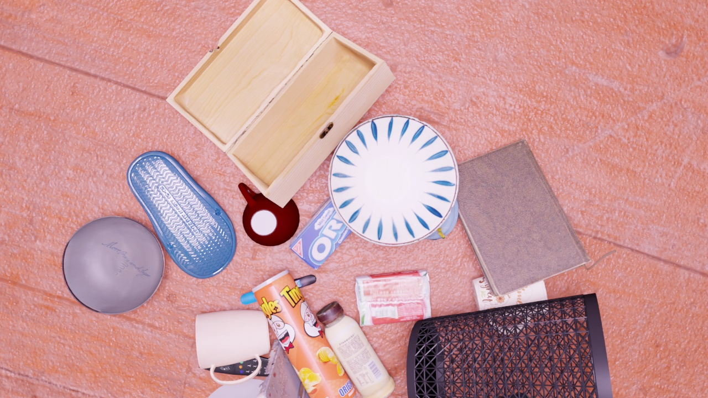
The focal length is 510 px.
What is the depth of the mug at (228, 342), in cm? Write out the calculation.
Edges: (196, 347), (270, 347)
True size ≈ 11.2 cm
Size in the image = 270 - 196 = 74 px
Distance = focal length · true size / size in the image = 510 · 11.2 / 74 = 77.2 cm
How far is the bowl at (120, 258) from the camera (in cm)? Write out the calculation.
Edges: (62, 264), (164, 264)
True size ≈ 15.6 cm
Size in the image = 164 - 62 = 102 px
Distance = focal length · true size / size in the image = 510 · 15.6 / 102 = 78.0 cm
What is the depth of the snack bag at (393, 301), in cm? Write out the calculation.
Edges: (356, 300), (429, 292)
True size ≈ 11.6 cm
Size in the image = √((429 - 356)² + (300 - 292)²) = 73 px
Distance = focal length · true size / size in the image = 510 · 11.6 / 73 = 81.0 cm
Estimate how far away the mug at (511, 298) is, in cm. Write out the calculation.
Edges: (474, 294), (544, 283)
True size ≈ 11.1 cm
Size in the image = √((544 - 474)² + (294 - 283)²) = 71 px
Distance = focal length · true size / size in the image = 510 · 11.1 / 71 = 79.7 cm
